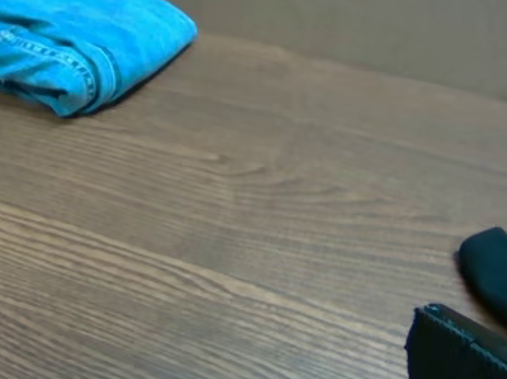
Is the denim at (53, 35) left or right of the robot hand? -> left
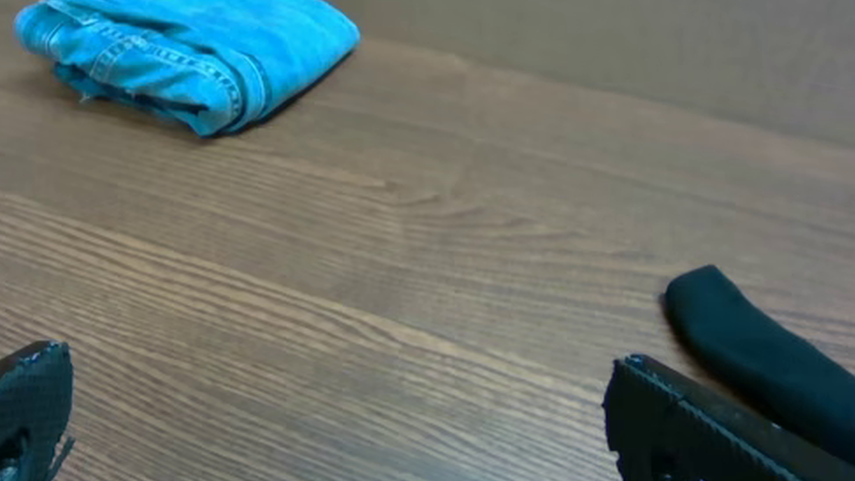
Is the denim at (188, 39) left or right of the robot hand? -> left
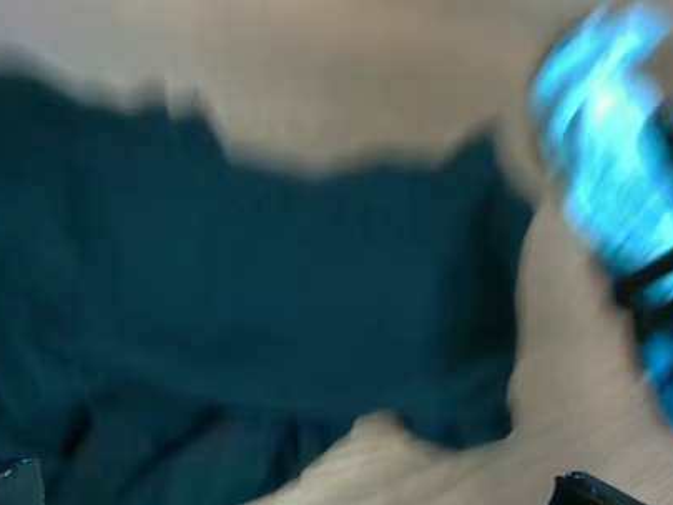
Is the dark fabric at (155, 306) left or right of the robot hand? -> left
